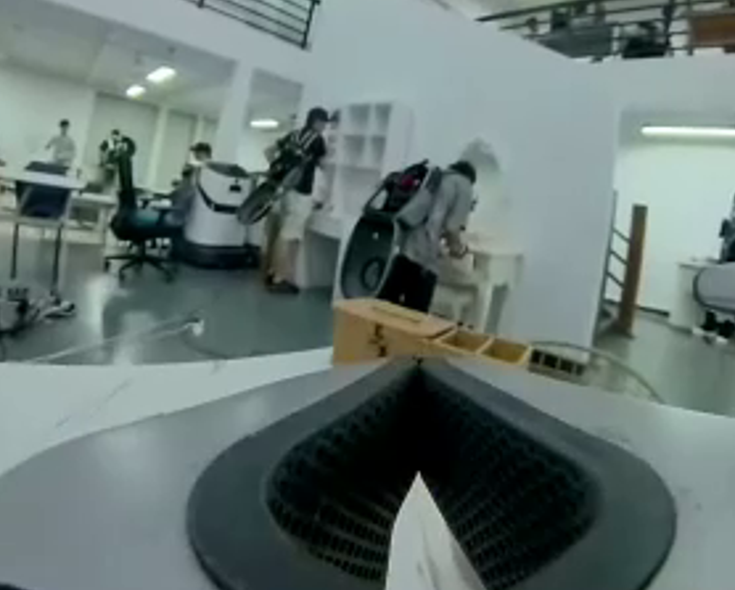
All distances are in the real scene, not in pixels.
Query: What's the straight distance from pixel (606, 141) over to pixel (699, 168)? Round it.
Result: 9ft.
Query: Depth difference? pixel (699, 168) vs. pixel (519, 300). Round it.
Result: 3ft.
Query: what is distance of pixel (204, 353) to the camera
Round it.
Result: 7ft.
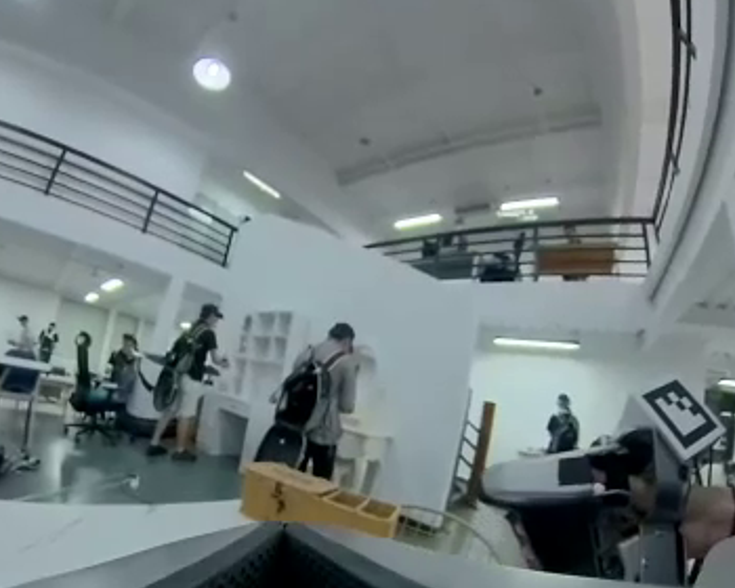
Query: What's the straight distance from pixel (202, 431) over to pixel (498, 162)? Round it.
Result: 24ft.
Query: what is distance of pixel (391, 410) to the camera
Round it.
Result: 9ft.
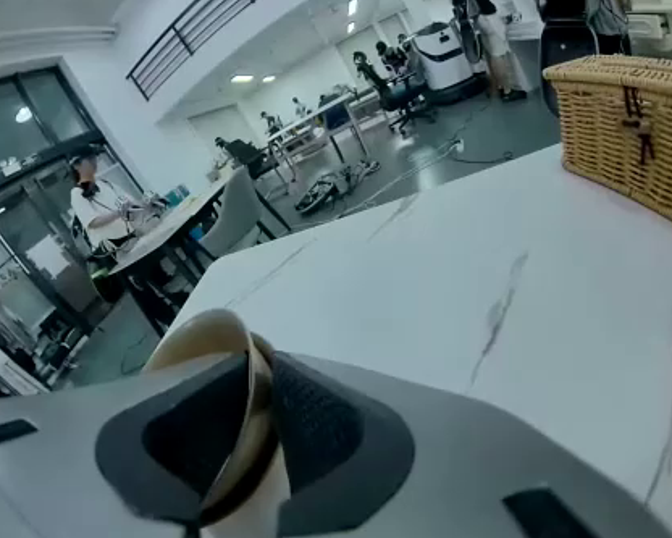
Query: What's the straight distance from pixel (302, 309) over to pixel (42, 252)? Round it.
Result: 14ft.
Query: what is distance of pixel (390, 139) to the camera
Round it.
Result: 9ft.
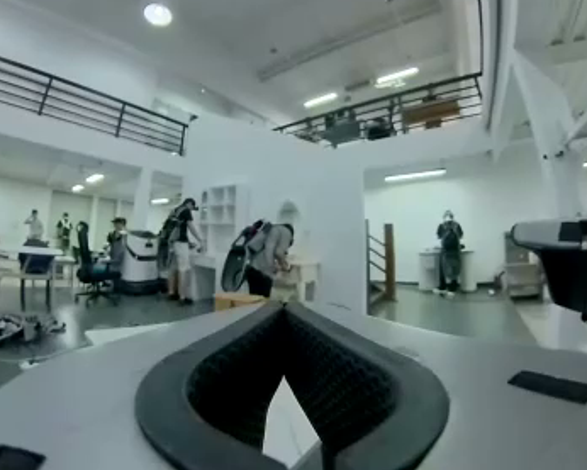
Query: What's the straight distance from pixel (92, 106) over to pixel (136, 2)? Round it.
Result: 9ft.
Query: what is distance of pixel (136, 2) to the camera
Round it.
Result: 12ft.
